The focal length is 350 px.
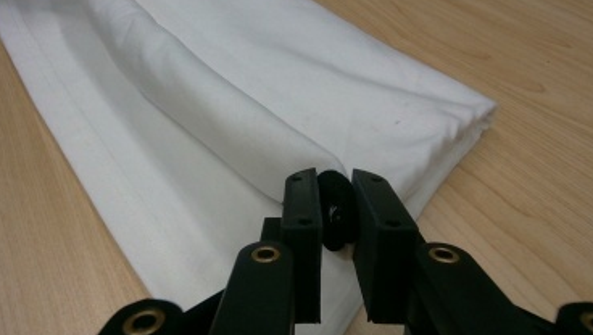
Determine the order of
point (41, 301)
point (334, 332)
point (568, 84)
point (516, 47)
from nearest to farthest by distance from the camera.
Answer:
point (334, 332) → point (41, 301) → point (568, 84) → point (516, 47)

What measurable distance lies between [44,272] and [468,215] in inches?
7.40

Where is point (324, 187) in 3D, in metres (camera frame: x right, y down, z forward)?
(0.008, 0.006, 0.100)

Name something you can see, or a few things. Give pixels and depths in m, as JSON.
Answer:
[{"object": "cloth", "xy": [282, 71], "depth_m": 0.204}]

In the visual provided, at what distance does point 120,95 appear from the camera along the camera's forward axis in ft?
0.69

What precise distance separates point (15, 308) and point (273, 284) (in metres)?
0.14

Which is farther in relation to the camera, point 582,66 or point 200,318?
point 582,66

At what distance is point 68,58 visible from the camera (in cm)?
23.6

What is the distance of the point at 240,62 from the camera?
8.37 inches

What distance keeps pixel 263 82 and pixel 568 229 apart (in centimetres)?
16.8

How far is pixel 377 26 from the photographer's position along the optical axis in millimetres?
269

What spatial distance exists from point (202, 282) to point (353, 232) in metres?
0.07

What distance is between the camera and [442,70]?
0.768 ft

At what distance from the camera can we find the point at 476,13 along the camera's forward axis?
28.4 cm

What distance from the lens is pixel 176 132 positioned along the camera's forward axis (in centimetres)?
18.5

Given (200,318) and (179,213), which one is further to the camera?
(179,213)

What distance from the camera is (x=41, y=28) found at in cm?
25.7

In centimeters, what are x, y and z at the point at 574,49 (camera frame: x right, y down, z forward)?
(20.2, -8.6, 25.2)
